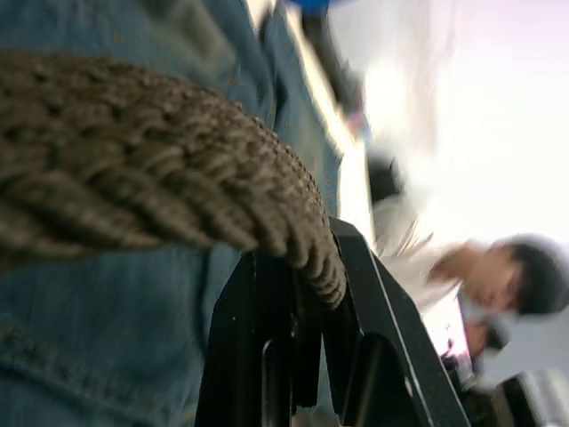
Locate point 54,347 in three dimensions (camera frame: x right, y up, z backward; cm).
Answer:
(-7.9, -4.6, -11.8)

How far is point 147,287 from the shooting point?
153 mm

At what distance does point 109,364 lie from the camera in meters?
0.13

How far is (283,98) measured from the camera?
40.2 centimetres

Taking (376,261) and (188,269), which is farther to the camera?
(188,269)

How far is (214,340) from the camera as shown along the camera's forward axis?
6.0 centimetres

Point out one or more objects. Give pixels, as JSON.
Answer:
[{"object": "woven strap", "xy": [160, 187]}]

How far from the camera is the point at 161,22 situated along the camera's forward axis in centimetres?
20.8

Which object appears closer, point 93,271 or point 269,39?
point 93,271

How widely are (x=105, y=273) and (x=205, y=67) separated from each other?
176mm

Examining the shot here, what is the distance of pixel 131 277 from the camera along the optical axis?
14.8 cm

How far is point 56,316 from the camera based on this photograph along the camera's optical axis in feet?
0.40

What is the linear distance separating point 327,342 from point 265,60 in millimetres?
343

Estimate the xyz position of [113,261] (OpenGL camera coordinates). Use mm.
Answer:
(-70, -20, -143)

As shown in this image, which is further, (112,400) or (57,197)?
(112,400)

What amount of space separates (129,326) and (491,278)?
914mm

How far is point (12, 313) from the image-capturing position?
4.41 inches

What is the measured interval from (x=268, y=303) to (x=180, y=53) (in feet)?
0.70
